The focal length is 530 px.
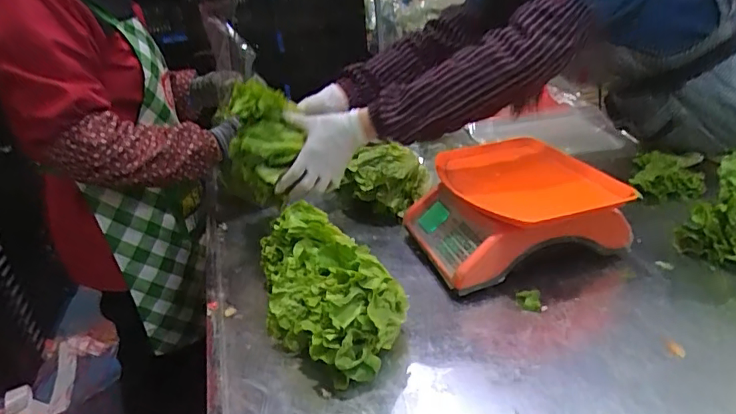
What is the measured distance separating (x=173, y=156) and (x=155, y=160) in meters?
0.032

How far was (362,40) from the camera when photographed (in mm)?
2236

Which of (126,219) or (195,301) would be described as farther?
(195,301)

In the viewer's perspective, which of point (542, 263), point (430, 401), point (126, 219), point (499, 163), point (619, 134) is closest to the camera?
point (430, 401)

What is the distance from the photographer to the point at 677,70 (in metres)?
0.980

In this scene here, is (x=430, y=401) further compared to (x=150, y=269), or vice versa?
(x=150, y=269)

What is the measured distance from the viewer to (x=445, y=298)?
77.2 cm

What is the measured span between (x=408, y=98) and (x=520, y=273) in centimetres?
31.2

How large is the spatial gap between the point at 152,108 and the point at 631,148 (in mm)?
1069

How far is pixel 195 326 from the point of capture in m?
1.225

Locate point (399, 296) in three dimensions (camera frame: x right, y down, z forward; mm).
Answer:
(40, 114, 673)

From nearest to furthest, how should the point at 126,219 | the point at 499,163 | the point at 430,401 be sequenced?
the point at 430,401, the point at 499,163, the point at 126,219

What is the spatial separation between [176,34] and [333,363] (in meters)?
1.893

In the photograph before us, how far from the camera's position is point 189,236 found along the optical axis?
3.823 ft

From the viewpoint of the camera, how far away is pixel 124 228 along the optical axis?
1.037m

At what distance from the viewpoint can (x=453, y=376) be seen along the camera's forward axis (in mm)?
643

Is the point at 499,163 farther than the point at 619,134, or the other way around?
the point at 619,134

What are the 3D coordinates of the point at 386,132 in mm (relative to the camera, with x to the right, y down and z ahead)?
(29, -121, 854)

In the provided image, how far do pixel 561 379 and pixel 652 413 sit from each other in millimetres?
97

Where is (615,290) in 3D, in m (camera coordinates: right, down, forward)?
(0.357, 0.120, 0.763)

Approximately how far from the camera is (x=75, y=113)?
33.35 inches

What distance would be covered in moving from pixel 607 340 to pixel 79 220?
97.0 centimetres

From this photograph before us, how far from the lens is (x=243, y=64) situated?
100.0cm
